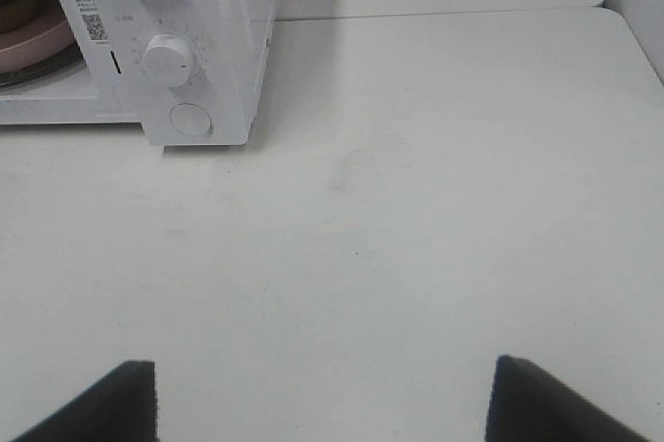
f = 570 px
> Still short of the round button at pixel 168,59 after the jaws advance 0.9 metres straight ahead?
no
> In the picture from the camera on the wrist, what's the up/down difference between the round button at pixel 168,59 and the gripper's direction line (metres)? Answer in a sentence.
The TCP, moving up or down in the tool frame to center on the round button at pixel 168,59, needs to go 0.053 metres up.
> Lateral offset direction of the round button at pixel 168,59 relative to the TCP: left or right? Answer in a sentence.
Relative to the end effector, the round button at pixel 168,59 falls on the left.
